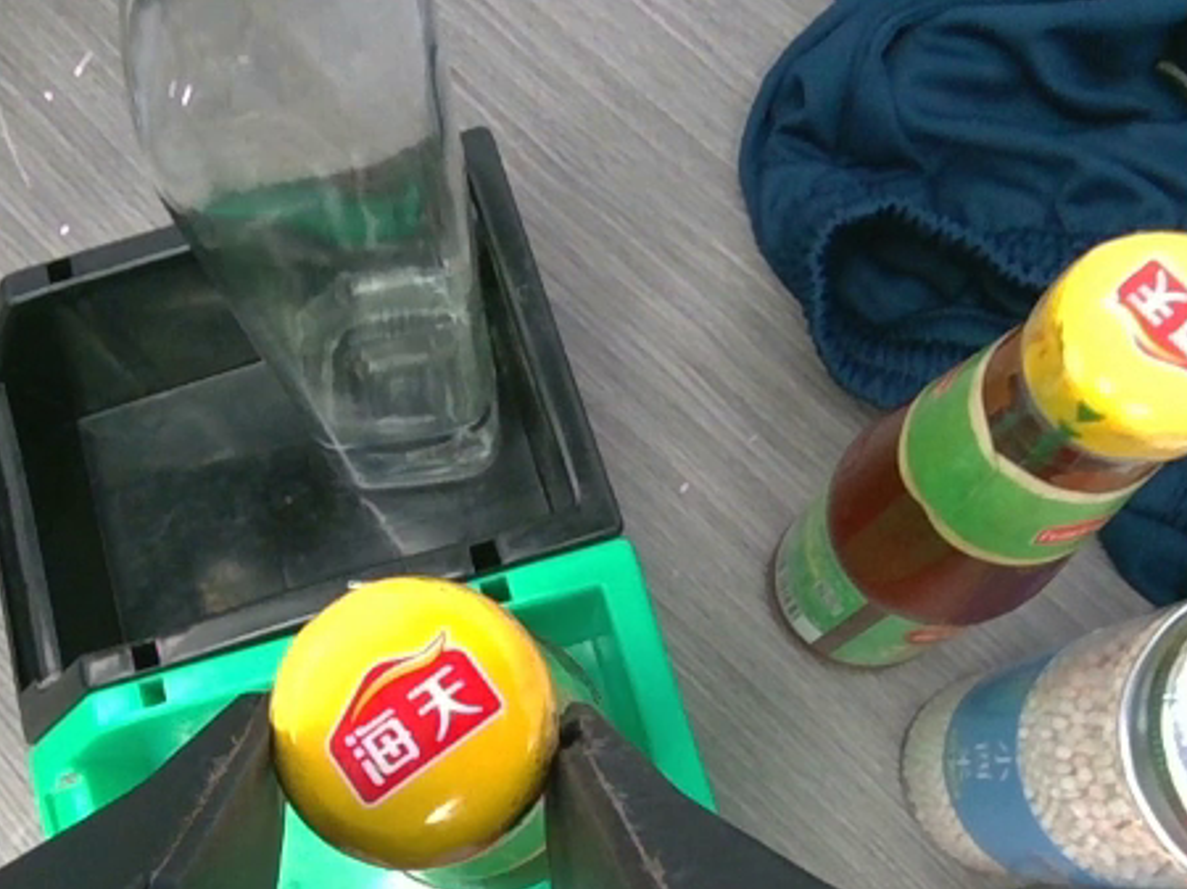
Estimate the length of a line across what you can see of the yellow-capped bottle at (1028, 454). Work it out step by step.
Physical size: about 3.9 cm
Opposite edges: (957, 367), (1093, 535)
Size in the image = sqrt((1093 - 957)^2 + (535 - 367)^2) = 216 px
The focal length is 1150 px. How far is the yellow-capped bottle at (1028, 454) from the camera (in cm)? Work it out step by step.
Depth = focal length * physical size / size in the image = 1150 * 3.9 / 216 = 20.8 cm
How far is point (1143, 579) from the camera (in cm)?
33.4
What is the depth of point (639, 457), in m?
0.364
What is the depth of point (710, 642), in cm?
34.9
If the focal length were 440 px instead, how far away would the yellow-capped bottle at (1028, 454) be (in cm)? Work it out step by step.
Depth = focal length * physical size / size in the image = 440 * 3.9 / 216 = 7.9 cm
